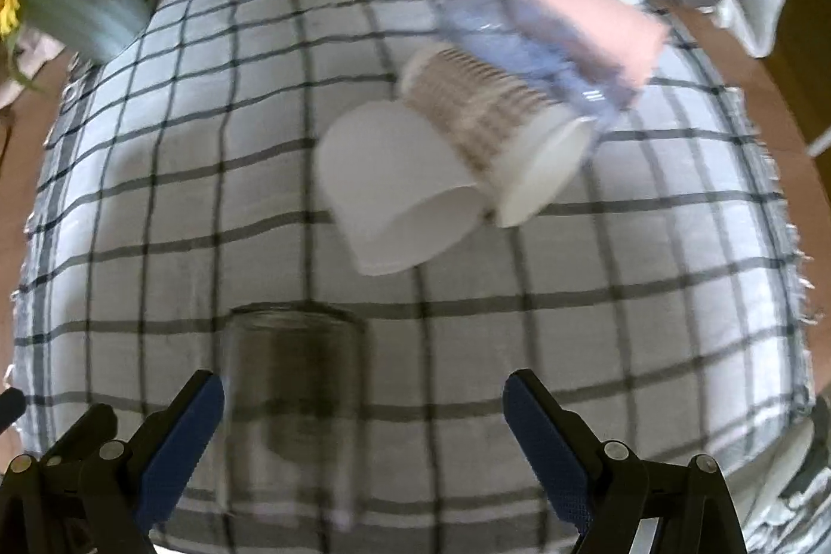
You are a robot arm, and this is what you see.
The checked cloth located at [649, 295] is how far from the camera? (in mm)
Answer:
Its depth is about 166 mm.
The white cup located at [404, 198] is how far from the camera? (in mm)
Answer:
Its depth is about 134 mm.
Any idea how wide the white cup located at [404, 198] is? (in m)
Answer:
Around 0.058 m across.
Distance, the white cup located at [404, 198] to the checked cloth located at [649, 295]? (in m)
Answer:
My estimate is 0.161 m.
